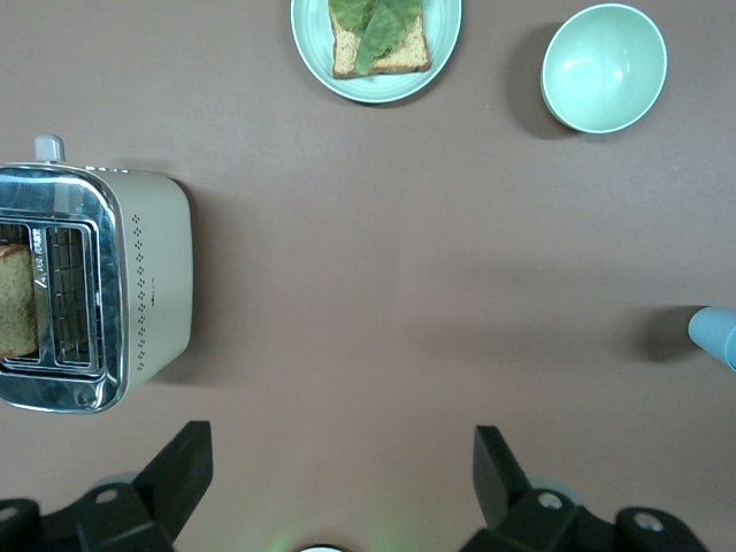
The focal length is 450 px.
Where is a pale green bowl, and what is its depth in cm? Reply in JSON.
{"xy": [604, 68], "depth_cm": 52.9}
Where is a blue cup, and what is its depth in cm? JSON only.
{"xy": [711, 328], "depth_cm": 54.9}
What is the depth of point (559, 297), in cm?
59.6
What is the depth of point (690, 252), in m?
0.578
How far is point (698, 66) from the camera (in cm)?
53.7
